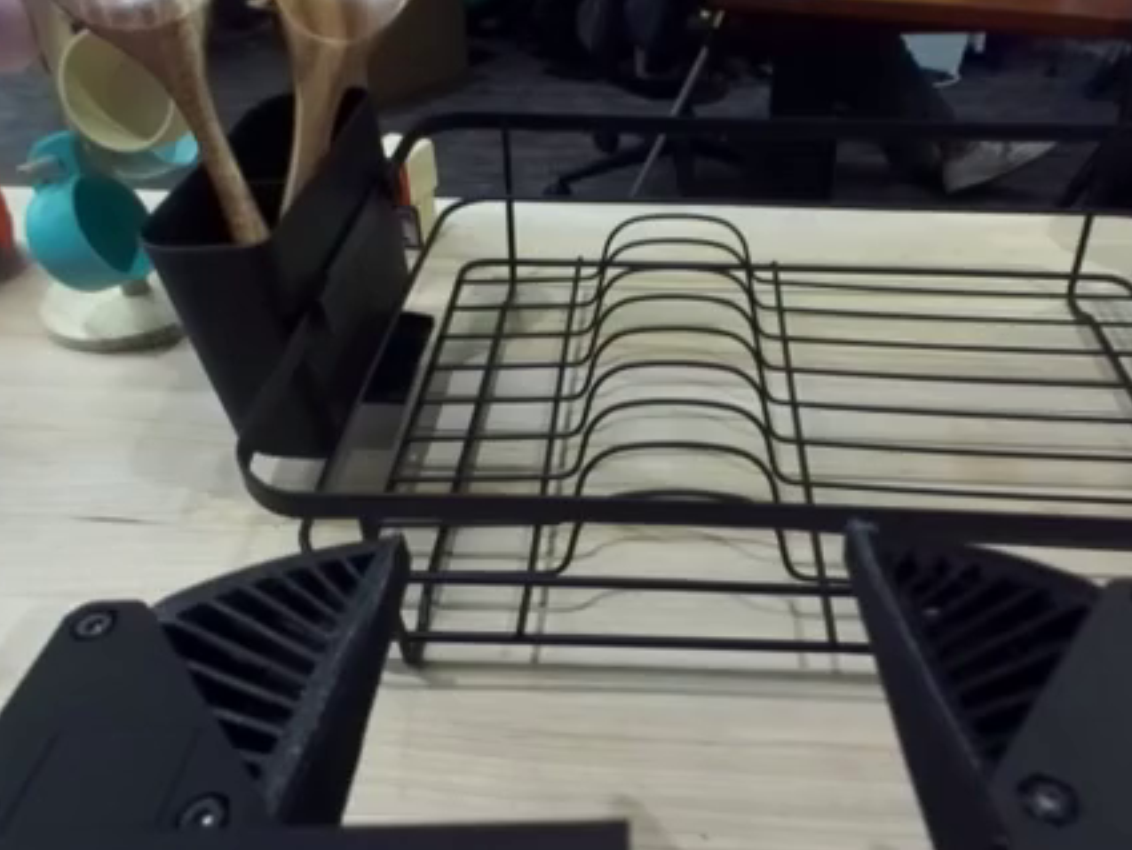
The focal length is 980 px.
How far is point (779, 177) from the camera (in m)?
2.345
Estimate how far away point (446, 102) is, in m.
3.109
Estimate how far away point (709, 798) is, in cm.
31.3
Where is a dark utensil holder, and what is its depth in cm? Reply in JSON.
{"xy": [320, 275], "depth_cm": 37.3}
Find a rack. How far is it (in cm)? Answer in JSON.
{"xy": [699, 393], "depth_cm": 47.9}
